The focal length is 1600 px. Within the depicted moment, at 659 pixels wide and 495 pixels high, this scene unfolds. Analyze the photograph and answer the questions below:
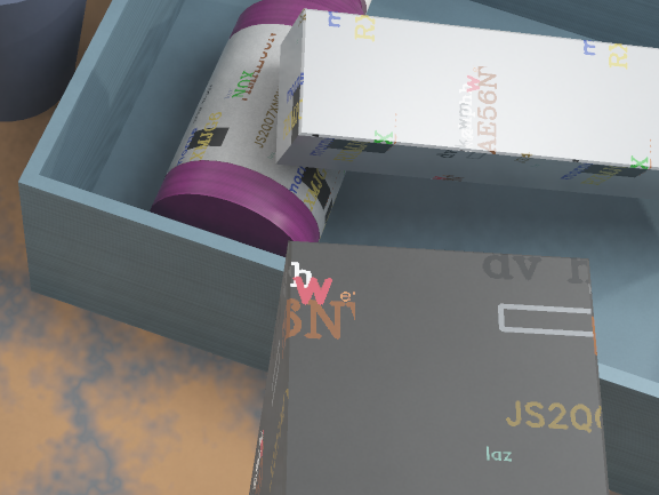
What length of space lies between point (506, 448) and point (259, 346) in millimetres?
220

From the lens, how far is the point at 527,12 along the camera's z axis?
678 millimetres

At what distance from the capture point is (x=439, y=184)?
2.080ft

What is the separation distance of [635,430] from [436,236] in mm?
123

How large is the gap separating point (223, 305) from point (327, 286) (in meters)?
0.181

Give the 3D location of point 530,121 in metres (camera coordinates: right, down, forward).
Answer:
(0.068, -0.042, 0.543)

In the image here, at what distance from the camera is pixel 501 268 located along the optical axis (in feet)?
1.270

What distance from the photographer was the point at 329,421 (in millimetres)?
362

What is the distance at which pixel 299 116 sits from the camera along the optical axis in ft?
1.723

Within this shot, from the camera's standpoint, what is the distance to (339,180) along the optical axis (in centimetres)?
58.8

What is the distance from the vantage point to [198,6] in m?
0.667

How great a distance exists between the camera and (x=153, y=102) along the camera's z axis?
2.101 ft

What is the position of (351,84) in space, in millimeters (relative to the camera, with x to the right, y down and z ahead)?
(7, -54, 531)

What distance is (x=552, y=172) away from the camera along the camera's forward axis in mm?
558

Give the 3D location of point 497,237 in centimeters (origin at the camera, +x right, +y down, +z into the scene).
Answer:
(6.5, -0.4, 62.4)
